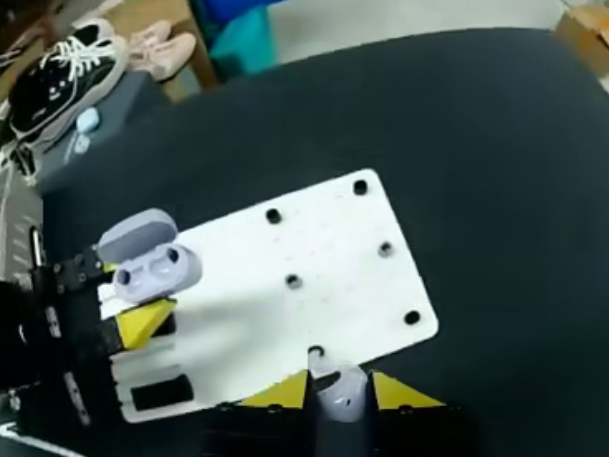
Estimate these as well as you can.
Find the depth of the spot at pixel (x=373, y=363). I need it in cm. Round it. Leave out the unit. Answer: 26
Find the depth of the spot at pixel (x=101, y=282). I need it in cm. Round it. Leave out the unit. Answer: 19
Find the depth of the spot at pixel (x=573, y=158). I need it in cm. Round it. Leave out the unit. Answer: 30
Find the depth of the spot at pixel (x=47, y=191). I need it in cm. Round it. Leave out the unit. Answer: 39
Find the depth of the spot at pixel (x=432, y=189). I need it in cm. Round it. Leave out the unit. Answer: 31
